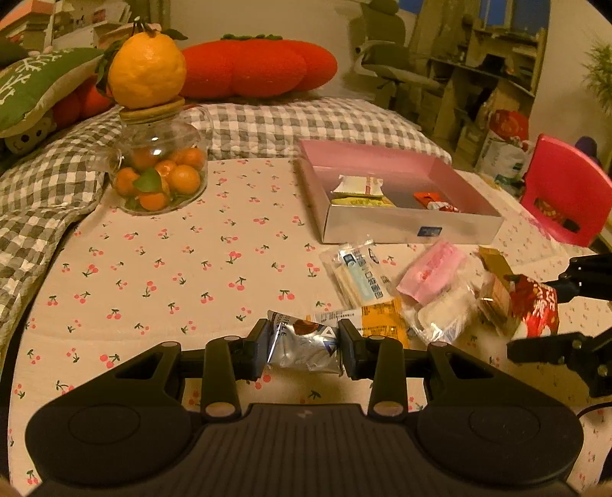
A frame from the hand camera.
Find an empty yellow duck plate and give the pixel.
Not found
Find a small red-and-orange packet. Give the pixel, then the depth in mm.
(x=436, y=201), 388 millimetres
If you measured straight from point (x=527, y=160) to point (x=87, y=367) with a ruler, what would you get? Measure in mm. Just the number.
2087
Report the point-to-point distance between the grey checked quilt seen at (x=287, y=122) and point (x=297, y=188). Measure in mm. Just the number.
153
